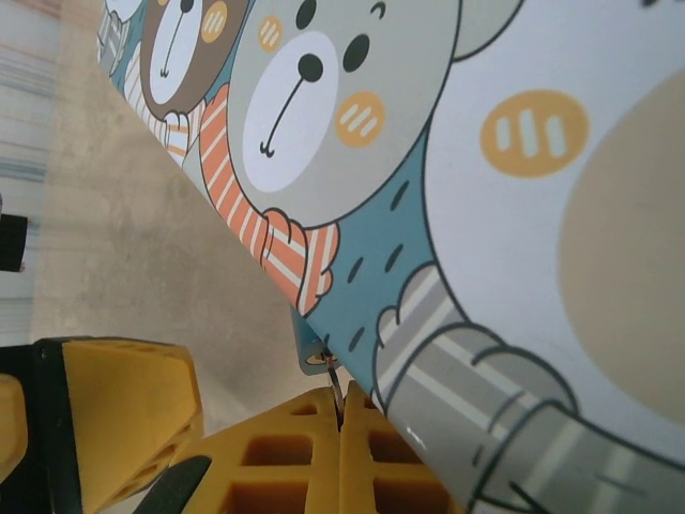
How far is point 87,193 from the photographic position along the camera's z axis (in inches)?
15.32

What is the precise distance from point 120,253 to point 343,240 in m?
0.317

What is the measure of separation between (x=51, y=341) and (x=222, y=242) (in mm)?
85

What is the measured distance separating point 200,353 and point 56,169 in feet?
1.342

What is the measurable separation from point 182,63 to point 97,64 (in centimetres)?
39.1

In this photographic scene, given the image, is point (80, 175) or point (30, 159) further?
point (30, 159)

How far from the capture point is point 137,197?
29.7 cm

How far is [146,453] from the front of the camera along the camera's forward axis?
4.82 inches

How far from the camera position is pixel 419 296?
0.137 feet

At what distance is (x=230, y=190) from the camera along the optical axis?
0.066 meters

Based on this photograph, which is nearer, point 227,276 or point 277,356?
point 277,356

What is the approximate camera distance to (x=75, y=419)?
0.137 meters

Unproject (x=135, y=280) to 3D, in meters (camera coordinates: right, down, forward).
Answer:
(-0.146, 0.017, 0.291)

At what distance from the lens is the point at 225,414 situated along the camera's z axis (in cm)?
20.1

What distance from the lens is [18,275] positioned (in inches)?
22.55

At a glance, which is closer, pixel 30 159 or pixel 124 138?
pixel 124 138

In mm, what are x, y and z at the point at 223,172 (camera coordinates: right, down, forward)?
(-20, -13, 68)

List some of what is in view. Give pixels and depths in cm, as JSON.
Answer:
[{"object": "key", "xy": [336, 388], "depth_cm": 9.1}]
